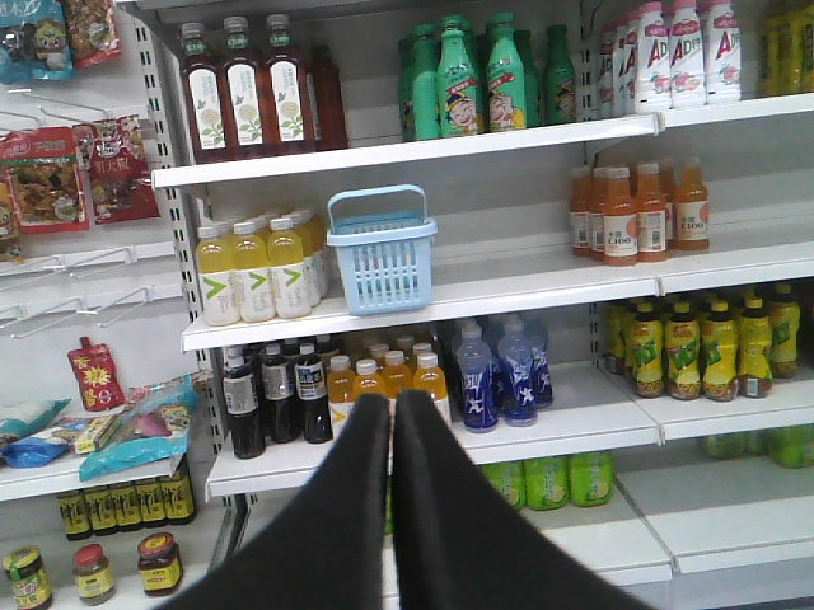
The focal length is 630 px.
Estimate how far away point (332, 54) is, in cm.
135.9
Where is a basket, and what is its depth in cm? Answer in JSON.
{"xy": [383, 252], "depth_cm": 107.7}
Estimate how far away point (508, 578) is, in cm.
6.2
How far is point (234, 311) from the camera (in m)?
1.147
